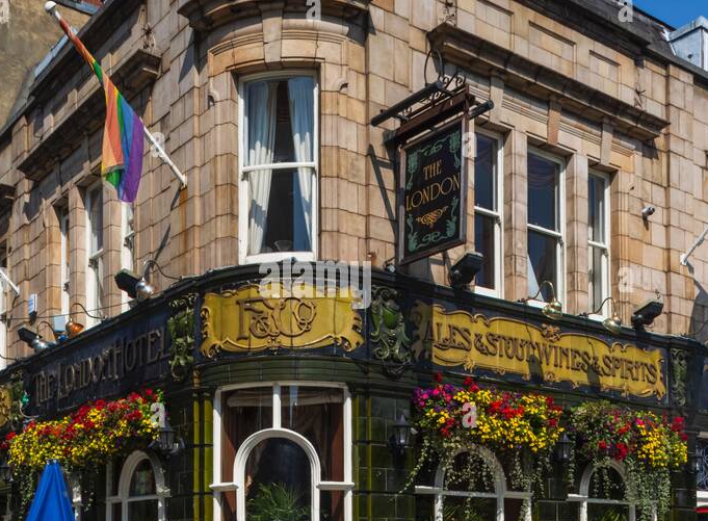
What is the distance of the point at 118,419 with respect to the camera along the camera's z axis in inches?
543

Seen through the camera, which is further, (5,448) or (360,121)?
(5,448)

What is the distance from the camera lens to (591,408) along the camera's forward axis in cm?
1466

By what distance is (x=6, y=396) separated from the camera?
61.6ft

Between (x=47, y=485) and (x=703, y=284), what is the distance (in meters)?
10.9

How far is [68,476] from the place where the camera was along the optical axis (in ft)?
52.2

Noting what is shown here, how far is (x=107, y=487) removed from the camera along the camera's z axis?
15068mm

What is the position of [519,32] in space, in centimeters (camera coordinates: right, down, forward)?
(228, -314, 1529)

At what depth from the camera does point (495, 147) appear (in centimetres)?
1497

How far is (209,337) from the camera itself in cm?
1253

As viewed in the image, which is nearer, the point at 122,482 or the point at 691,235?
the point at 122,482

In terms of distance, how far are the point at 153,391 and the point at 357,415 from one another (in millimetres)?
2828

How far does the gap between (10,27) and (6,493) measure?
1006 cm

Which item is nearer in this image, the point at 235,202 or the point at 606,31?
the point at 235,202

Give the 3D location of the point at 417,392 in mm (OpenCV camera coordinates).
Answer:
(750, 1568, 12782)

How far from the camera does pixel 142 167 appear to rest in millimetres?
14414

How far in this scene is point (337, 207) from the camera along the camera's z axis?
12637mm

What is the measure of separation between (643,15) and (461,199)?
931cm

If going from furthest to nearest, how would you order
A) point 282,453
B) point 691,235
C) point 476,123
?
point 691,235
point 476,123
point 282,453

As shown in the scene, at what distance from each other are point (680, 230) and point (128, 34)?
9.04 metres

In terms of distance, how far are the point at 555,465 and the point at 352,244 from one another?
4418mm

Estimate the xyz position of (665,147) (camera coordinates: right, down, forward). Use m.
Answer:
(4.95, -1.79, 17.53)

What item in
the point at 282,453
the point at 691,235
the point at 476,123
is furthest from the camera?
the point at 691,235
